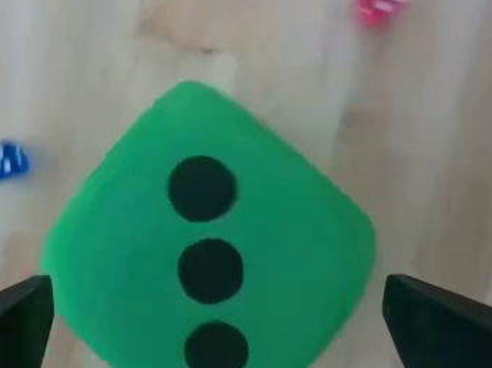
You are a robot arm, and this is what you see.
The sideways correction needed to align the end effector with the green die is 0.2 cm left.
